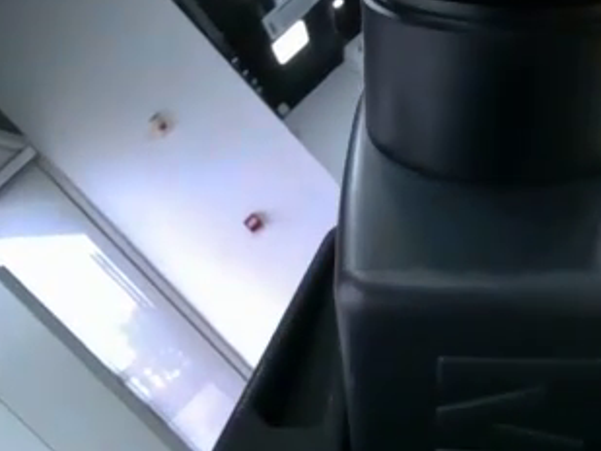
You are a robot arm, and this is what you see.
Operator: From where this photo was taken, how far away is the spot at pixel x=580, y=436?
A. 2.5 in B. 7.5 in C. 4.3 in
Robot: A
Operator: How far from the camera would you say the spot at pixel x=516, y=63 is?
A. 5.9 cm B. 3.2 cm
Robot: A
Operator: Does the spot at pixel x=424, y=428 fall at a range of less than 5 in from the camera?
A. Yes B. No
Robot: A
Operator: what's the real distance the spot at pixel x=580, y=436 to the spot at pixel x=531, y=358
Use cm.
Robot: 1.3 cm
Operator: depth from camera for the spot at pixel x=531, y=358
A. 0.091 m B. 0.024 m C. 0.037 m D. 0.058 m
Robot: D
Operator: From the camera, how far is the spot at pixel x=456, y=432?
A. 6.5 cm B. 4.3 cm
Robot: A
